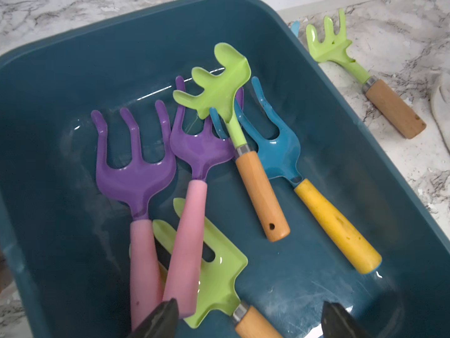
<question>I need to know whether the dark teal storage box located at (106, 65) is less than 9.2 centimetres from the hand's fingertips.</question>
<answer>no</answer>
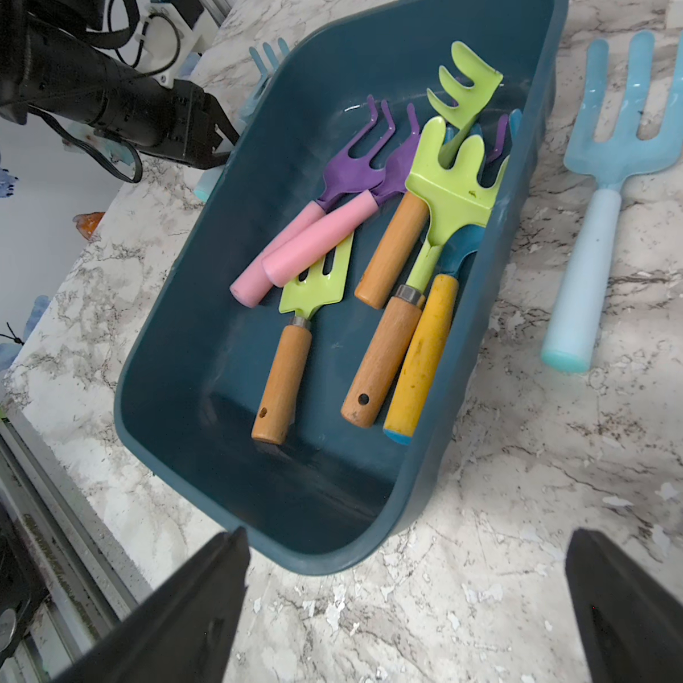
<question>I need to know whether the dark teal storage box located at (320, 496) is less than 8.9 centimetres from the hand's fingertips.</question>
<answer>no</answer>
